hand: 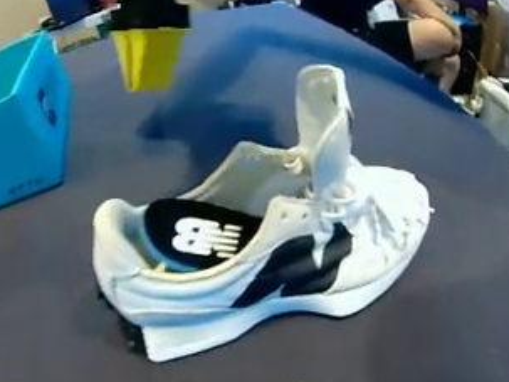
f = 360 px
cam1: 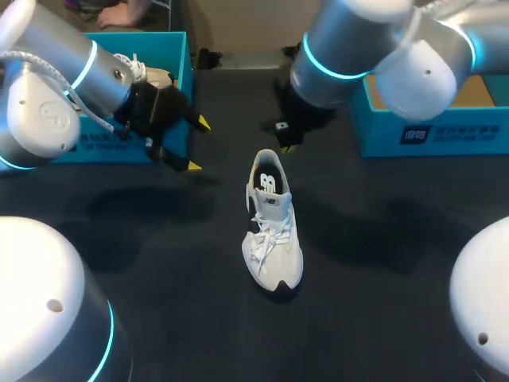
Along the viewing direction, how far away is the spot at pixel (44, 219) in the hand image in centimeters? 36.3 cm
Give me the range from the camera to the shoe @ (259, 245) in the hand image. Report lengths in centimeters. 21.0 cm
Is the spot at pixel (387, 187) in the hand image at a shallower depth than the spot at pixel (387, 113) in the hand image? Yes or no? yes
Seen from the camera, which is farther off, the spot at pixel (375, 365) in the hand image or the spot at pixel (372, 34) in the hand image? the spot at pixel (372, 34) in the hand image
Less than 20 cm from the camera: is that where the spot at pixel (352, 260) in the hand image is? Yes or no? no
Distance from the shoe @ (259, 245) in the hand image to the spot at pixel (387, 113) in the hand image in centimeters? 38.7 cm
